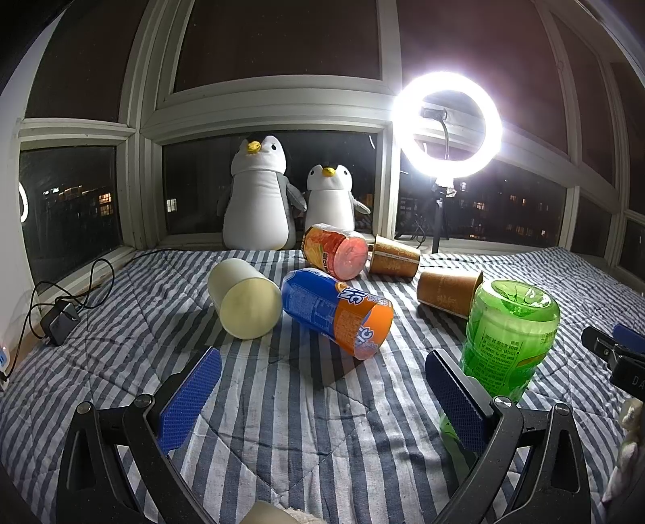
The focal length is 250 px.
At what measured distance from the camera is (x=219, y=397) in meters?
0.182

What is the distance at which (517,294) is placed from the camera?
5.22 inches

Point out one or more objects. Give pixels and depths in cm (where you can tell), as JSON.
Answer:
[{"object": "window", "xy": [363, 181]}, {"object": "blue-and-orange cup", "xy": [338, 312], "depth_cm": 23.2}, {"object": "lit ring light", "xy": [448, 125]}, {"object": "green bottle-shaped cup", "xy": [508, 338], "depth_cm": 10.6}, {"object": "cream cup", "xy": [244, 297], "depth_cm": 24.7}, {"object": "red-orange cup", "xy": [335, 250], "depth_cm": 38.3}]

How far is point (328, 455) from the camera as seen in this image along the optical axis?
0.141 m

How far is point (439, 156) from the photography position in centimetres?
52.8

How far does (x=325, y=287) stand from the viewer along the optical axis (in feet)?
0.844

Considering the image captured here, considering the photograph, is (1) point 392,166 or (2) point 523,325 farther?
(1) point 392,166

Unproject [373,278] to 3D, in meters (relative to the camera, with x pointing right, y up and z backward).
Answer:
(0.086, -0.006, -0.430)

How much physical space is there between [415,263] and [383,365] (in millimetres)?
234

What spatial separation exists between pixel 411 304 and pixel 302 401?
0.225 meters

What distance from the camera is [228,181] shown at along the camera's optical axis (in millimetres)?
626

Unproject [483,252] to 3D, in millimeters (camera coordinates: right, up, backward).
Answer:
(496, 71, -659)

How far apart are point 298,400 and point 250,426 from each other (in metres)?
0.048

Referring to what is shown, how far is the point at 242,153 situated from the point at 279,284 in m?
0.319

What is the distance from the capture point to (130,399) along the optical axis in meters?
0.154

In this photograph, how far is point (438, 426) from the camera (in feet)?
0.517

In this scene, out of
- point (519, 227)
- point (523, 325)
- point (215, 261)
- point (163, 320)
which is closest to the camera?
point (523, 325)

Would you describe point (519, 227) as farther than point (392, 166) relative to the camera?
Yes
